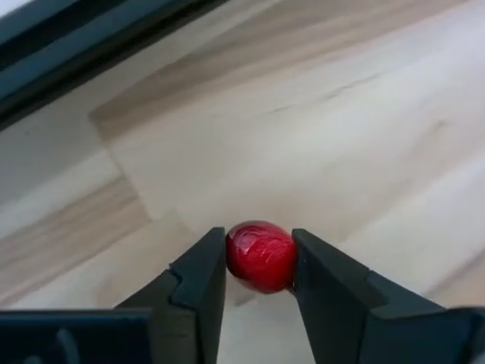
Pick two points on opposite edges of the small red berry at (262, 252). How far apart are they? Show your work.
Real span ≈ 2.1 cm
Edge pixels: (262, 221), (262, 292)
Span in the image = 292 − 221 = 71 px
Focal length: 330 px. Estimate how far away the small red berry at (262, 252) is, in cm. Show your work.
Distance from the camera = focal length × real span / span in the image = 330 × 2.1 / 71 = 9.8 cm
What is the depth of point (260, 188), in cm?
12.0
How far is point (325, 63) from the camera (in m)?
0.12
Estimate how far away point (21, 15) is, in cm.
9.5
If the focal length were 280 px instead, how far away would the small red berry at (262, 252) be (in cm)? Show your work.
Distance from the camera = focal length × real span / span in the image = 280 × 2.1 / 71 = 8.3 cm
